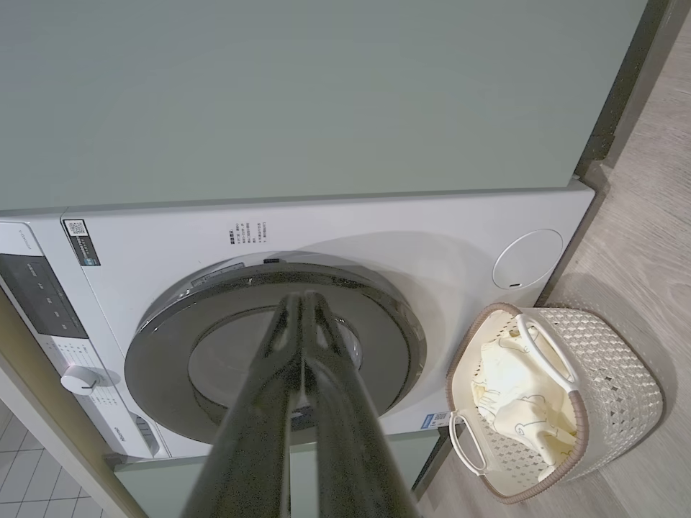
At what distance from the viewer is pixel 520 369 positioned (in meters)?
0.511

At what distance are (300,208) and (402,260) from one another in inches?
6.64

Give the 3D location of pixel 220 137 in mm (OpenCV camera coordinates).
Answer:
(-127, -123, 346)

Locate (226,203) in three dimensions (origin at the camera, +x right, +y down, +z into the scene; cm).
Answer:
(-13.8, -6.3, 39.6)

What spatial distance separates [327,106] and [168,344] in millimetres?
372

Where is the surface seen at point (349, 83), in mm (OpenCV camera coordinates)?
(4, -173, 349)

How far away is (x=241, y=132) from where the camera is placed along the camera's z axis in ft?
1.142

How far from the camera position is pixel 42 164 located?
31.4cm

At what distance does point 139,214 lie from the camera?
0.369 meters

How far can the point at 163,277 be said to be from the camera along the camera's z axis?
0.424m

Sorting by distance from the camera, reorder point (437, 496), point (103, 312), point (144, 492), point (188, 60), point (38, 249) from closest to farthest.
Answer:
point (188, 60) < point (38, 249) < point (103, 312) < point (144, 492) < point (437, 496)

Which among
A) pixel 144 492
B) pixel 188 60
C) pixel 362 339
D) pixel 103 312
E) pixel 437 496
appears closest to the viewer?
pixel 188 60

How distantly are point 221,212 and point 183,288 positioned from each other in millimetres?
118

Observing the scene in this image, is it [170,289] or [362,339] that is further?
[362,339]

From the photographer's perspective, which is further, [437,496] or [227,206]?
[437,496]

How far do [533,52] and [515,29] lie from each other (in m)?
0.035

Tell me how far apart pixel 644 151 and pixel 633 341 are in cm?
24.9

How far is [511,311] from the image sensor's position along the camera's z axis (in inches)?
19.98

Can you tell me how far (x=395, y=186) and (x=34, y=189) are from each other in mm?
394

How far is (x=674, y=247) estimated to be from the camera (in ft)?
1.468

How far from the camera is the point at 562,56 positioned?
0.387m

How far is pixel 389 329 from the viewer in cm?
52.3
